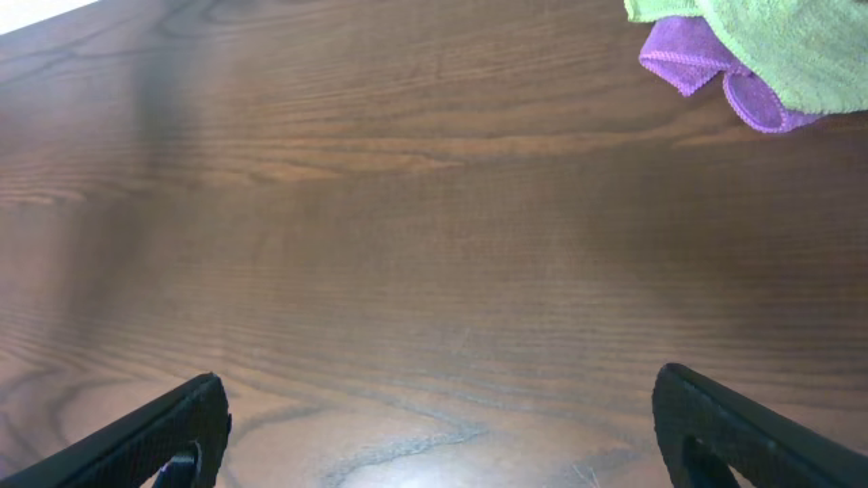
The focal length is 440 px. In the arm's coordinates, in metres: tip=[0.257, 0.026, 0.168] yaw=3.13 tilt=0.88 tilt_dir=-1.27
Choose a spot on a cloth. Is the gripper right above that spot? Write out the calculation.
Cloth: at (685, 56)
Where the gripper would land: (541, 418)
Offset right in the picture ~ 0.111 m
Offset up in the picture ~ 0.211 m
Picture right, in the arm's axes = (cos(yaw), sin(yaw)) = (cos(3.13), sin(3.13)) = (-1.000, 0.012)
Picture up, in the arm's axes = (-sin(yaw), cos(yaw)) = (-0.012, -1.000)
Move = offset right * picture right + offset up * picture up = 0.111 * (-1.000, 0.012) + 0.211 * (-0.012, -1.000) = (-0.114, -0.210) m
New position = tip + move = (0.257, 0.026) + (-0.114, -0.210) = (0.143, -0.184) m
Distance to move = sqrt((-0.114)**2 + (-0.210)**2) = 0.239 m
Lined up (within 0.02 m)? 0.239 >= 0.02, so no
